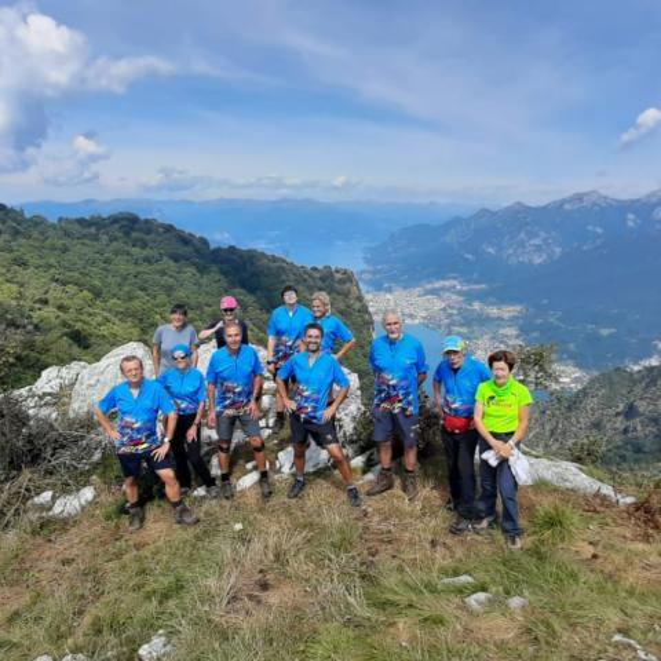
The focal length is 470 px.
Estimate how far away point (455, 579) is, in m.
4.23
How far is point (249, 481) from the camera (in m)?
6.50
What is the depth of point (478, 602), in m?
3.89
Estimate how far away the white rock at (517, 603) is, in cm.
381.4
